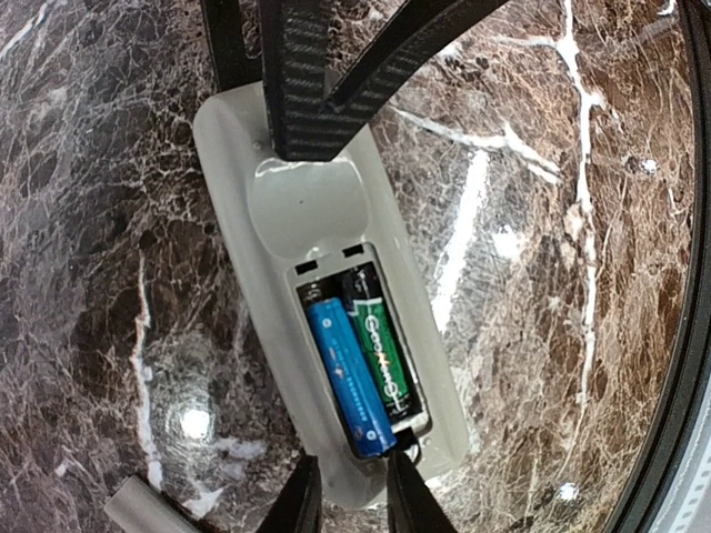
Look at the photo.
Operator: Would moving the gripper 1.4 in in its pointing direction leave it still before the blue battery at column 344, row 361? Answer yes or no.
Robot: no
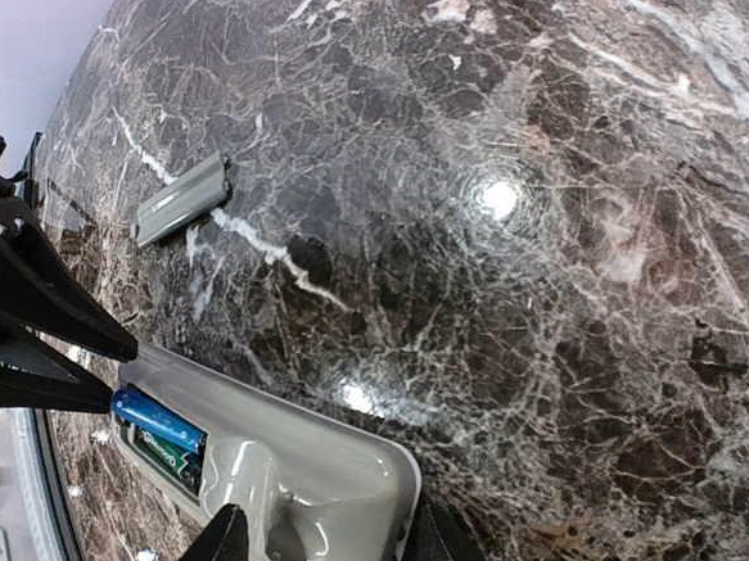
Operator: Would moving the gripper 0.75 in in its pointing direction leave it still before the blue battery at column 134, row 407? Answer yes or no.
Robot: yes
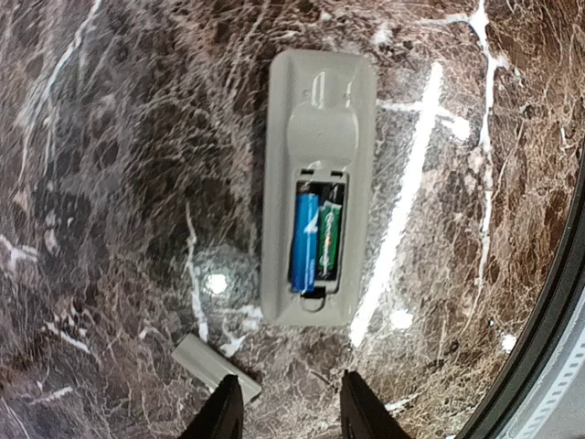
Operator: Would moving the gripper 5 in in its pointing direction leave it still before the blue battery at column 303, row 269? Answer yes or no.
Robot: no
